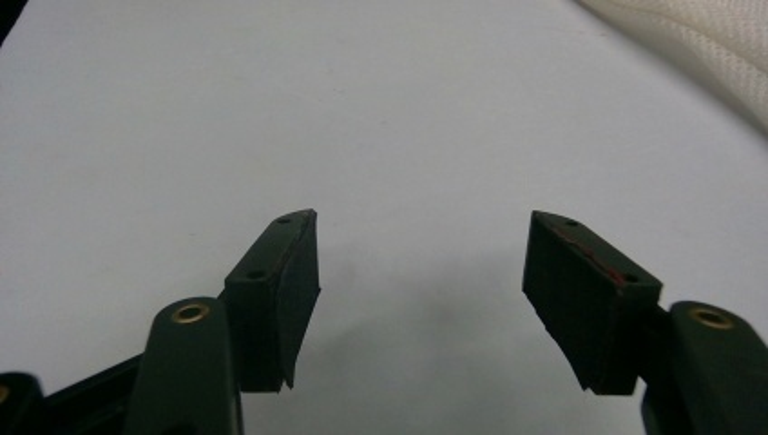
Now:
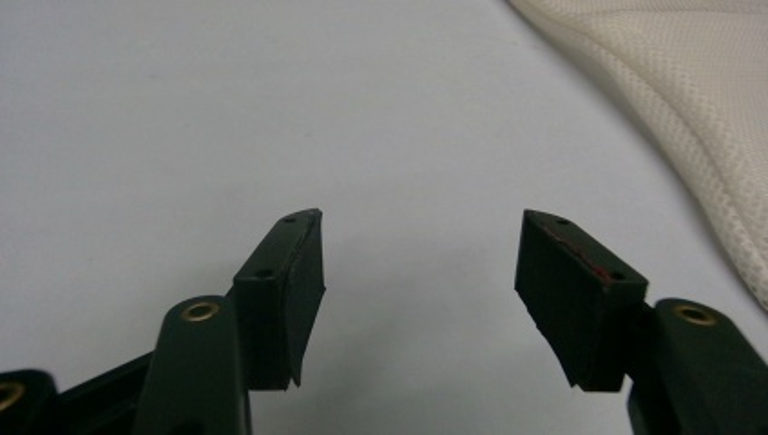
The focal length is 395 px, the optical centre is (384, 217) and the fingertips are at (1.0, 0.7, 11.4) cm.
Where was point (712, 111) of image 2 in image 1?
out of view
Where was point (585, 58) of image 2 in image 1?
[663, 40]
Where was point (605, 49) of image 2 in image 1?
[686, 26]
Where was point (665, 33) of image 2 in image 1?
[754, 4]
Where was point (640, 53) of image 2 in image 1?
[727, 25]
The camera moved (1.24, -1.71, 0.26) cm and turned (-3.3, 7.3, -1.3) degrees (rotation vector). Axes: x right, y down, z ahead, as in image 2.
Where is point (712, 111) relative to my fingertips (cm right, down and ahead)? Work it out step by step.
Same point in image 1: out of view, so can't triangulate
Depth by eye ≈ 20.7 cm
Right of the camera ≈ 17.4 cm
Down from the camera ≈ -5.6 cm
From the fingertips = (right, down, depth) - fingertips = (17.4, -5.6, 20.7) - (1.0, 0.7, 11.4) = (16.4, -6.3, 9.3) cm
Would closing now pinch that exact spot? no
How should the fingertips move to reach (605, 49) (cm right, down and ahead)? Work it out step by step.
Same point in image 1: (686, 26)
Lens distortion: small
Without the rotation = (686, 26) rotated by (3.3, -7.3, 1.3) degrees = (624, 21)
Parallax in y = 21 - 49 = -28 px
Pixels from centre = 21 - 217 = -196 px
Depth = (focal length × move down - pixels from centre × move ahead) / parallax = (395 × (-1.71) - (-196) × 0.26) / (-28) = (-675.45 - (-50.96)) / (-28) = -624.49 / (-28) = 22.3 cm
Right of the camera ≈ 12.7 cm
Down from the camera ≈ -9.6 cm
From the fingertips = (right, down, depth) - fingertips = (12.7, -9.6, 22.3) - (1.0, 0.7, 11.4) = (11.7, -10.3, 10.9) cm
Would closing now pinch that exact spot? no
